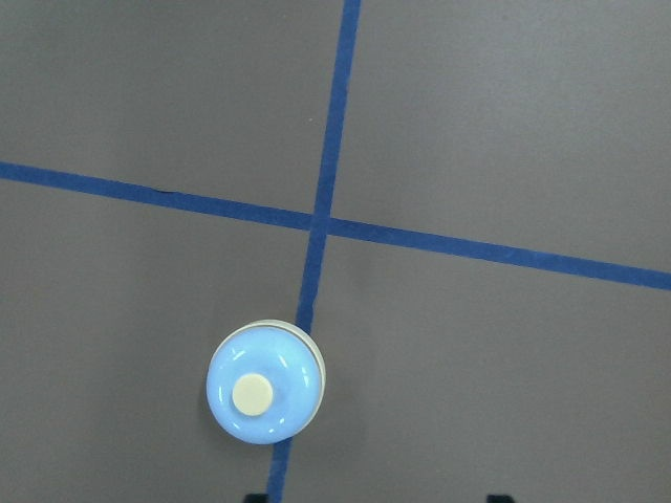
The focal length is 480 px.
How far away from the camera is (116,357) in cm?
28.1

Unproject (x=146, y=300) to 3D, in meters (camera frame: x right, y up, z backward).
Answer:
(-0.111, -0.030, -0.283)

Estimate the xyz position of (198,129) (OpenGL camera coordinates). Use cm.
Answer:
(-8.1, 7.1, -28.7)

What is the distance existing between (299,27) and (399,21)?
0.197 feet

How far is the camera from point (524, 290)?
0.903 ft

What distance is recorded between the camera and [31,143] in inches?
11.43

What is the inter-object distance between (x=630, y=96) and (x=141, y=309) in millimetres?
310

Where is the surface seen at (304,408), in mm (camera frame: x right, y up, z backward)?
(-16, -80, -245)

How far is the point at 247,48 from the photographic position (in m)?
0.289

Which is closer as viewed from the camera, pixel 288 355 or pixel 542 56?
pixel 288 355

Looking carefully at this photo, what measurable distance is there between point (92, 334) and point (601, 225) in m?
0.300

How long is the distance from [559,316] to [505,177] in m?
0.085

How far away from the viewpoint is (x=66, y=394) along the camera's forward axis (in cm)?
28.1

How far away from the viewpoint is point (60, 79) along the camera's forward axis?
292 millimetres

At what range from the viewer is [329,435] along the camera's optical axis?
275 mm

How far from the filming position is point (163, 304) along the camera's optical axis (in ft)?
0.926

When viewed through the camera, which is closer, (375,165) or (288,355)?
(288,355)

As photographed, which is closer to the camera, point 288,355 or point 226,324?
point 288,355

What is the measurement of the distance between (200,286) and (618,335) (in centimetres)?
24.0

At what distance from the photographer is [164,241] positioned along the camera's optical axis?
28.4cm

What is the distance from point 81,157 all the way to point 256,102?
0.361 ft
